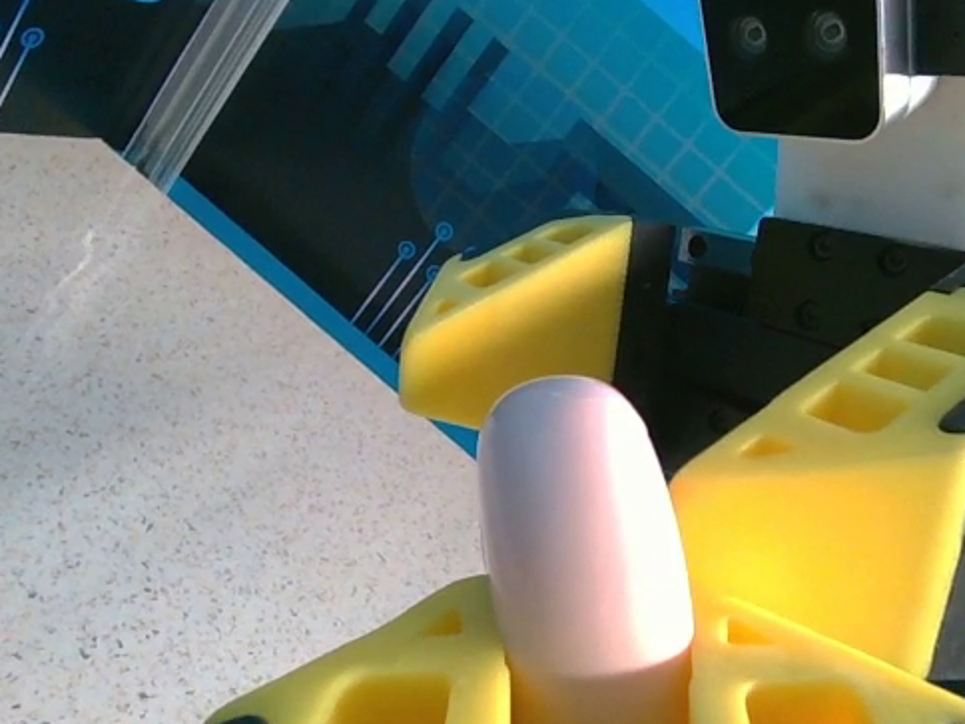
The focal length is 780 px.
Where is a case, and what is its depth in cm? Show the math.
Pixel: (583, 573)
Edge pixels: (494, 606), (687, 575)
Size in pixels = √((687 - 494)² + (606 - 575)²) = 195 px
True size ≈ 1.9 cm
Distance from the camera = focal length · true size / size in pixels = 780 · 1.9 / 195 = 7.6 cm
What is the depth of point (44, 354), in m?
0.463
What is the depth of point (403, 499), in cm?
59.5
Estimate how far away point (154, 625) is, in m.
0.376
